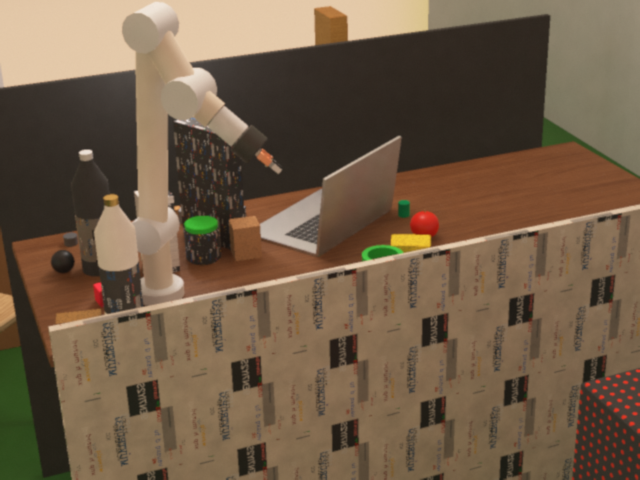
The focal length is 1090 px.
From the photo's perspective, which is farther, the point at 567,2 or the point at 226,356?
the point at 567,2

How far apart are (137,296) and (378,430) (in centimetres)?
62.5

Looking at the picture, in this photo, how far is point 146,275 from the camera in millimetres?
2543

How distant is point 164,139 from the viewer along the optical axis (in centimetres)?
239.6

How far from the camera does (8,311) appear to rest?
3.467m

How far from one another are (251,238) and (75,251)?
18.53 inches

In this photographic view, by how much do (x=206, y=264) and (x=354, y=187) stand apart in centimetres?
42.2

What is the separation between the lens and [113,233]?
2.344 m

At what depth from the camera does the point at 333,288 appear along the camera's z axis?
90.08 inches

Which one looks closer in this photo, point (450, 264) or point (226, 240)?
point (450, 264)

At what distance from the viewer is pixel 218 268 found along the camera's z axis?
8.906 ft

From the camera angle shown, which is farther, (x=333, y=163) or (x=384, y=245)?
(x=333, y=163)

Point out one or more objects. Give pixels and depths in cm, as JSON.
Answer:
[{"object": "ball", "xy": [62, 261], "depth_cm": 267.7}, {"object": "box", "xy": [208, 176], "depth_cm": 275.9}]

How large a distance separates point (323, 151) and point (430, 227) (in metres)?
0.656

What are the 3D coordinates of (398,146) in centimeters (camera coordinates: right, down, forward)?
(20.8, -24.8, 289.8)

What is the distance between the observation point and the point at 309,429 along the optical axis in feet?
7.924

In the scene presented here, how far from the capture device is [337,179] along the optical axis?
105.81 inches

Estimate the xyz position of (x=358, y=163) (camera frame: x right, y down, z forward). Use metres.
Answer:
(0.097, -0.192, 2.747)
